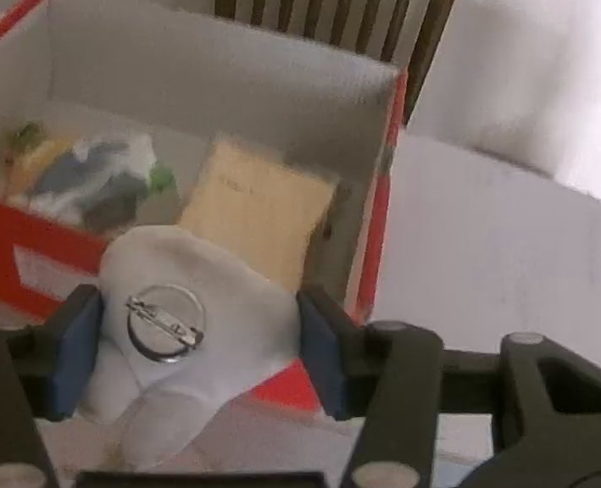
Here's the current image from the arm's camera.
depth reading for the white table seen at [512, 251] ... 47cm
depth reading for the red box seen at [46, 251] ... 29cm
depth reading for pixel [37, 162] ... 37cm
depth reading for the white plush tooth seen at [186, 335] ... 13cm
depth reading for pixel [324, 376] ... 12cm
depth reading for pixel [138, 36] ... 43cm
